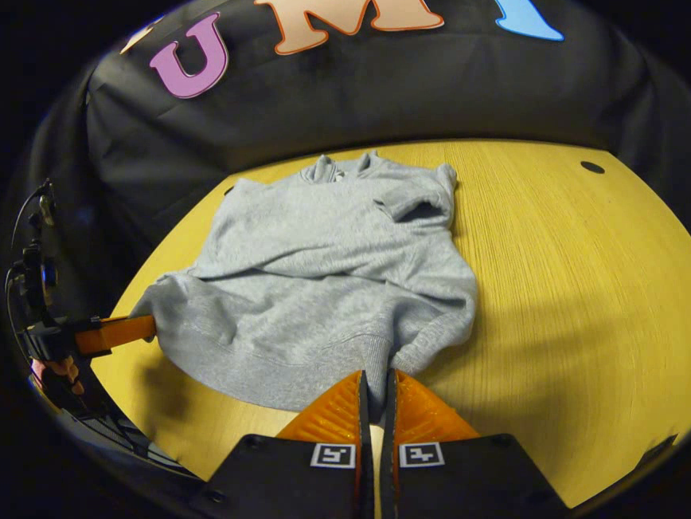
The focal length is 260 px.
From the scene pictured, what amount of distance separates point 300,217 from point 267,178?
0.317 metres

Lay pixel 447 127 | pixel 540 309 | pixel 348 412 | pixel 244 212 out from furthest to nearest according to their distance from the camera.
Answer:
1. pixel 447 127
2. pixel 244 212
3. pixel 540 309
4. pixel 348 412

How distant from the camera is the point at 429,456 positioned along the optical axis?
0.054m

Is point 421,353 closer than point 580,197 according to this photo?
Yes

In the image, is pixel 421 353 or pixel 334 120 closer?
pixel 421 353

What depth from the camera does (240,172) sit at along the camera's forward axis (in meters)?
0.701

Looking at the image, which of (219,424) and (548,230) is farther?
(548,230)

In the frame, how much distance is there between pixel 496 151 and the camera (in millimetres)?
409

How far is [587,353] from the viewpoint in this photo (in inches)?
4.96

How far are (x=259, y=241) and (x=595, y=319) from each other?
379 mm

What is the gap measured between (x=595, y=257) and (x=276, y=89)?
0.699 m

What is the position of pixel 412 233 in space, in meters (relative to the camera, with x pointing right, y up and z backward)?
(0.065, 0.029, -0.244)

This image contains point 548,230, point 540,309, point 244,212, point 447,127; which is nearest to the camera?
point 540,309

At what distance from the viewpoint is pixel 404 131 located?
50.0 centimetres

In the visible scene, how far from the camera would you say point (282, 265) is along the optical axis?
271 mm

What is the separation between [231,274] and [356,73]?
1.659 feet

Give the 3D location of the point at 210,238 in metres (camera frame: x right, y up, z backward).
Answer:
(-0.197, 0.035, -0.334)

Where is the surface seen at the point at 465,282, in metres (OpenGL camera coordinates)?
(0.101, -0.022, -0.198)

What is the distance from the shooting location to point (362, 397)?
0.105 meters

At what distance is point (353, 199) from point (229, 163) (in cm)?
54.6

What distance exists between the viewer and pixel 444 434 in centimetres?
7.0

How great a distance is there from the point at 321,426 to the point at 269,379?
130 mm

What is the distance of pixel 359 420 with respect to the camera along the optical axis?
8.5 centimetres
